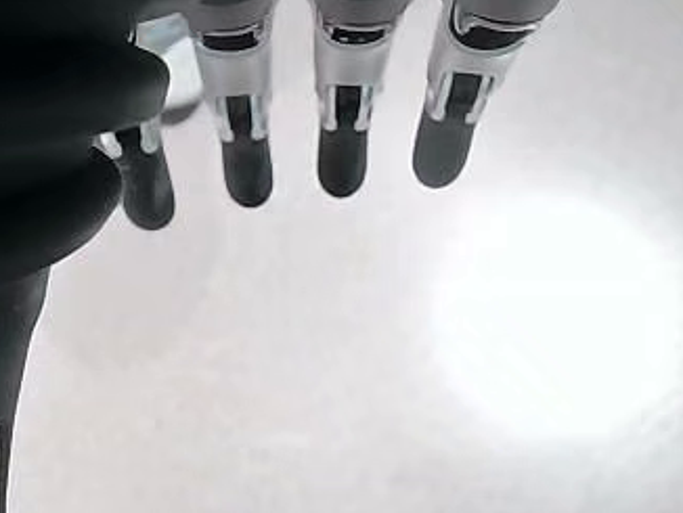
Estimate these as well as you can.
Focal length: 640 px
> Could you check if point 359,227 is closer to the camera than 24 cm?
No
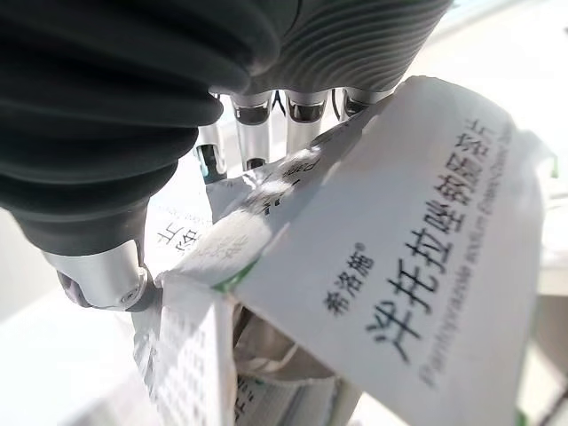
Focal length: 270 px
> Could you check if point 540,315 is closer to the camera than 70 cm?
No
